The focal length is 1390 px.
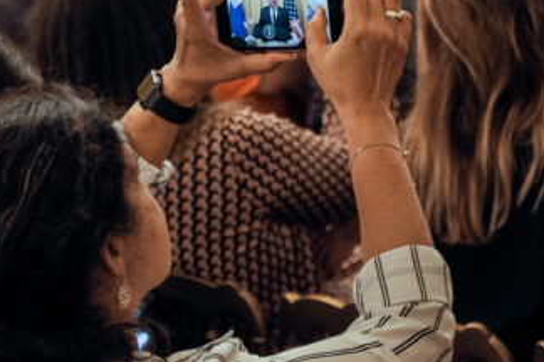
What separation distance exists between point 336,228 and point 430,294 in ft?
3.21

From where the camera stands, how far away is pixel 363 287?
1.39 meters

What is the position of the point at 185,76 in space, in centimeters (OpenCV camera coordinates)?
(-10, -13, 167)

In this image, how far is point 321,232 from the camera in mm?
2304

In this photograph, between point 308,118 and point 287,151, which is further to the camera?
point 308,118

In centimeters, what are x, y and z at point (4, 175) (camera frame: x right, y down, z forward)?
(-24, -1, 125)

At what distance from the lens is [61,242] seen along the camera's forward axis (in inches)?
48.9

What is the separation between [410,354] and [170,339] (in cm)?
80

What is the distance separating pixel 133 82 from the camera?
2.28 meters

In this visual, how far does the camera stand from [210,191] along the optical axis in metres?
2.17

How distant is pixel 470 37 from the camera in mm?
2170

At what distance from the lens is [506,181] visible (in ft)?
6.89

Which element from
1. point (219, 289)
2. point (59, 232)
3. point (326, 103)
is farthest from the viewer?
point (326, 103)

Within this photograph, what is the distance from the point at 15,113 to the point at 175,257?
93cm

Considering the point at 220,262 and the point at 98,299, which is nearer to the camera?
the point at 98,299

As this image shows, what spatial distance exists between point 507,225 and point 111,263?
3.27 feet

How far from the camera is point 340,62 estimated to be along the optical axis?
1.43m

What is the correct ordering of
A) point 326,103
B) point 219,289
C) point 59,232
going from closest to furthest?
point 59,232 < point 219,289 < point 326,103

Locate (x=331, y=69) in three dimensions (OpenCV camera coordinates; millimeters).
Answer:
(62, -115, 1430)

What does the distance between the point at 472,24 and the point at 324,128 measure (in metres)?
0.51

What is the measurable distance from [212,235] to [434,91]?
42 cm

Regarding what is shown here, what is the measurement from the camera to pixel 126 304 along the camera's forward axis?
1.33 metres

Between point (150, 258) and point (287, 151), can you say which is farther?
point (287, 151)
